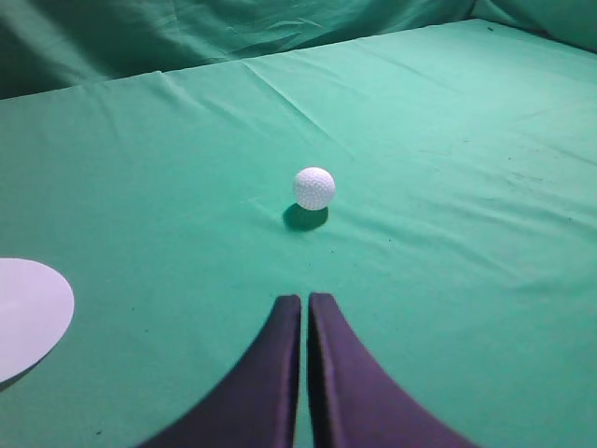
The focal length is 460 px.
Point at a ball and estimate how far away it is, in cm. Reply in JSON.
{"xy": [313, 186], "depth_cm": 40.9}
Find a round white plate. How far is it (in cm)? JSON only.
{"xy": [35, 294], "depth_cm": 34.3}
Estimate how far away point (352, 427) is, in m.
0.064
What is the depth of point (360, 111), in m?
0.606
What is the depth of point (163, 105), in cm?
61.0
